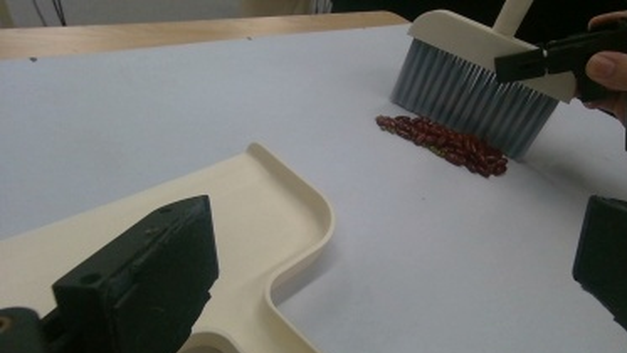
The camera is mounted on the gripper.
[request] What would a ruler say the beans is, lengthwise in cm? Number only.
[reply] 11.5
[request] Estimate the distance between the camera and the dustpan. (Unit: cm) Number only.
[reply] 20.8
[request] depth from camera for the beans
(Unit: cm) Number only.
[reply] 34.4
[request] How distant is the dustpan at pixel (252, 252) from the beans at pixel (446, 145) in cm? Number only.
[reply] 21.4
